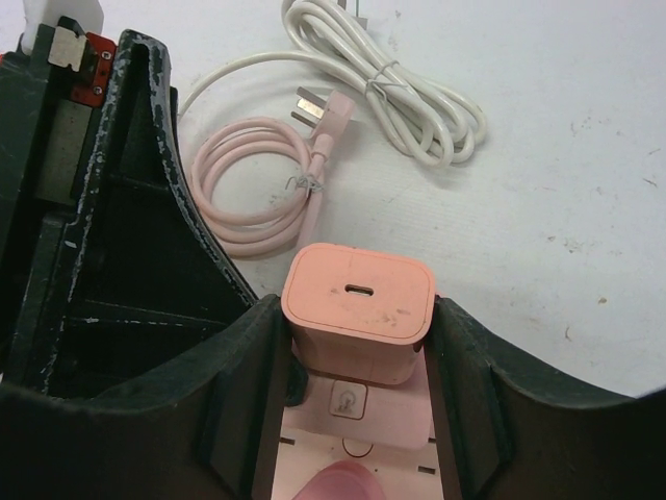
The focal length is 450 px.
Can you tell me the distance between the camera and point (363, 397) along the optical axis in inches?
6.48

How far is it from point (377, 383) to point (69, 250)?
0.106 m

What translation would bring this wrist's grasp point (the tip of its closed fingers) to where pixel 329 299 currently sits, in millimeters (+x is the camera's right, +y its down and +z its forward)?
(-9, -4, -24)

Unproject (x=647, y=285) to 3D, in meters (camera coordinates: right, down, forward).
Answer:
(0.180, 0.021, 0.244)

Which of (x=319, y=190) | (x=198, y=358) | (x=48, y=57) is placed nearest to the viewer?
(x=198, y=358)

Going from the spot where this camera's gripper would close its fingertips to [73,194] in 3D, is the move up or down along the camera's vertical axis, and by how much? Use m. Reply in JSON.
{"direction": "up", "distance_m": 0.032}

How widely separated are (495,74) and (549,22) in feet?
0.229

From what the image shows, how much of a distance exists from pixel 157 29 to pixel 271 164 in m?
0.184

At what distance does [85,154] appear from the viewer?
122 mm

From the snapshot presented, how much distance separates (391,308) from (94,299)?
8.0 cm

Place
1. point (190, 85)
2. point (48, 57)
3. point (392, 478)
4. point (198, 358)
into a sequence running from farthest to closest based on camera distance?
point (190, 85) > point (392, 478) > point (48, 57) > point (198, 358)

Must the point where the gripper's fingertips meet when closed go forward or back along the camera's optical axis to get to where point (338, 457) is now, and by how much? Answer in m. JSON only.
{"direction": "forward", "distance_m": 0.085}

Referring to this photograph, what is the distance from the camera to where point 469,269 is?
0.869 ft

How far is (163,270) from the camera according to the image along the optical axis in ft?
0.425

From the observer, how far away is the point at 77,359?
0.404 ft

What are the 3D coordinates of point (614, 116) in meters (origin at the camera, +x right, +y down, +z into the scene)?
(0.193, -0.092, 0.294)

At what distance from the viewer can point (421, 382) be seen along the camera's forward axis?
6.37 inches

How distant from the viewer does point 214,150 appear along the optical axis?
0.327m

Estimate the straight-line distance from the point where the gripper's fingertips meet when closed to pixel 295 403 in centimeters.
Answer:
4.5

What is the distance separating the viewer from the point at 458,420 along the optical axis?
0.307 ft

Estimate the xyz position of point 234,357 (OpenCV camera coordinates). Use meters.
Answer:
(-0.020, 0.022, 0.092)

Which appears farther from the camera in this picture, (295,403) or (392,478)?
(392,478)

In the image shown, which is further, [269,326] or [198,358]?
[269,326]

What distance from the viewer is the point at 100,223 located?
121mm

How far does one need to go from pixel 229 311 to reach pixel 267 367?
1.17 inches

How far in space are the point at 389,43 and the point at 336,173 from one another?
0.125 m

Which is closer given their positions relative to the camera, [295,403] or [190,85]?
[295,403]
